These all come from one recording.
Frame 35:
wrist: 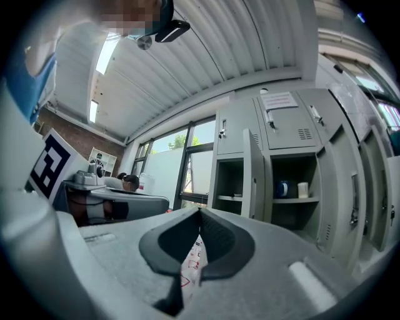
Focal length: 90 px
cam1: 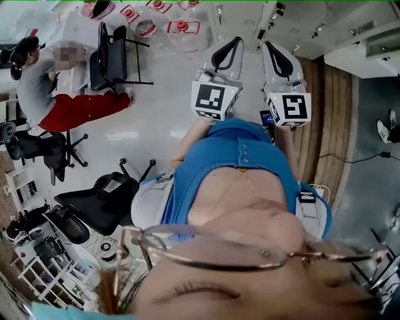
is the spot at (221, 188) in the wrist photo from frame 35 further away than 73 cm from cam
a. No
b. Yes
a
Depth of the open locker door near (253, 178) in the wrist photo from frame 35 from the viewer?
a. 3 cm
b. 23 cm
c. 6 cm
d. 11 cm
b
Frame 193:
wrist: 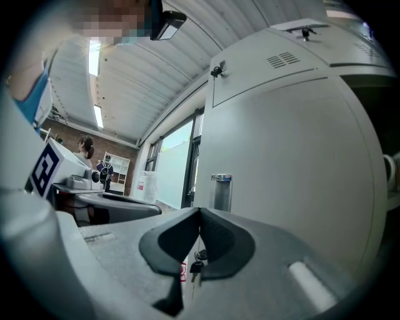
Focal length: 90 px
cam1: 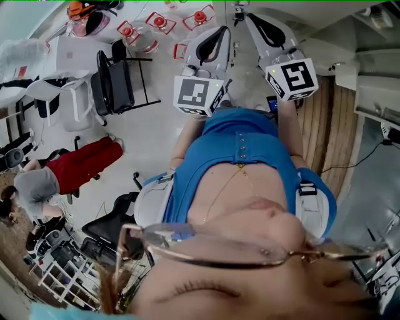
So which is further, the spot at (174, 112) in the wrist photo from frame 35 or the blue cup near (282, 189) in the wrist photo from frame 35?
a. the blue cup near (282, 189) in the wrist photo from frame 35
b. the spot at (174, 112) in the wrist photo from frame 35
b
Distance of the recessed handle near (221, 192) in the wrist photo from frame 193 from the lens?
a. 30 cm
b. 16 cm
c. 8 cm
b
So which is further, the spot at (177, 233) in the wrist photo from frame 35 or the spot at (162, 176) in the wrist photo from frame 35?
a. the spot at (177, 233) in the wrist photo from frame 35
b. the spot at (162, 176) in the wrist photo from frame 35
b
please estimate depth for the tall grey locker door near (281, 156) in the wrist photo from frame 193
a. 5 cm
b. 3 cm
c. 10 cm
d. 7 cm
c
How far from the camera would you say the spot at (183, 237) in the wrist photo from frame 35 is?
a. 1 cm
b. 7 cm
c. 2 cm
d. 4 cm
b
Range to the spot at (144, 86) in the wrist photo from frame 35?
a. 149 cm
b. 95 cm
a
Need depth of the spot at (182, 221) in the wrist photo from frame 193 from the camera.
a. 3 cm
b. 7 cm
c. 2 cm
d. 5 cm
b
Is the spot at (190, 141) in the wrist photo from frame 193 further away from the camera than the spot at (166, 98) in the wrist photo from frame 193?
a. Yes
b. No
b
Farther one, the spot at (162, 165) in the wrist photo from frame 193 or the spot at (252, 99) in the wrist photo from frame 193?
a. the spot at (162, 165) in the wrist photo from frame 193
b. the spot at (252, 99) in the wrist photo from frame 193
a
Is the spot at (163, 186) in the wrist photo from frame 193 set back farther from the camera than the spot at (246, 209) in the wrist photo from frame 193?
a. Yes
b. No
a
